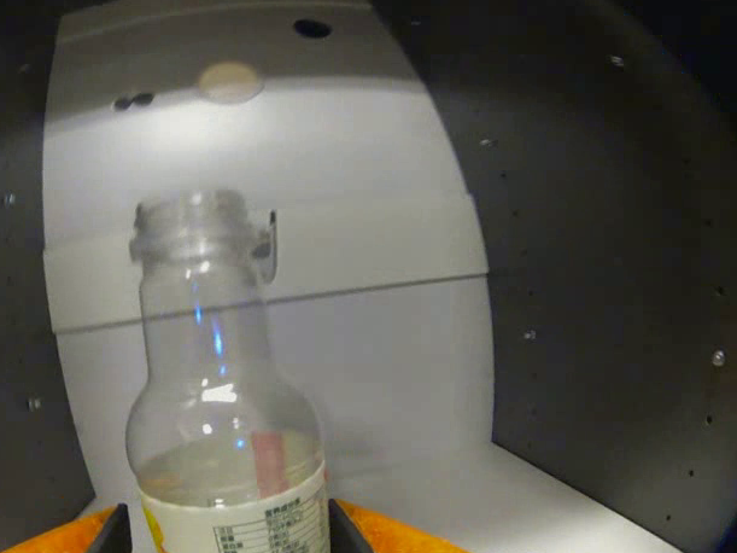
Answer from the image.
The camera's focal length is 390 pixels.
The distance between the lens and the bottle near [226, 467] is 83 millimeters.
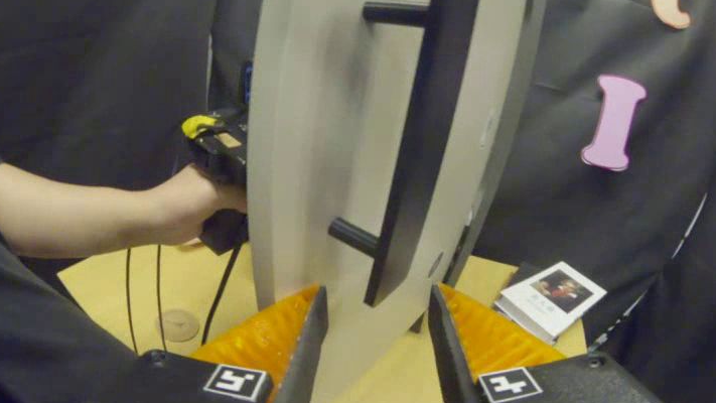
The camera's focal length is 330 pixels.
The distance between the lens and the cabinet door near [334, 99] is 116 millimeters.
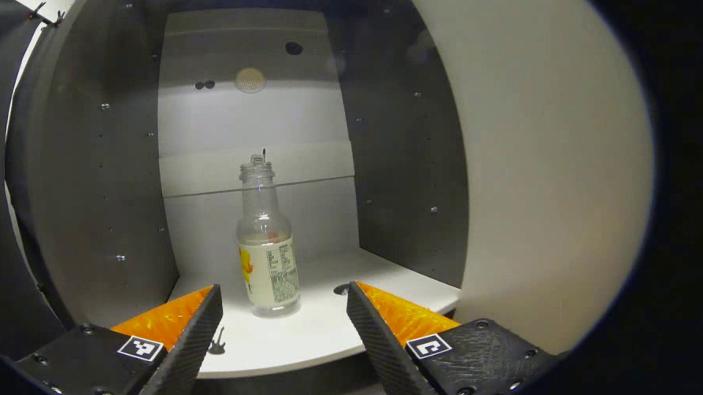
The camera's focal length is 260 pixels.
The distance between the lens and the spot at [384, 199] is 379 millimeters.
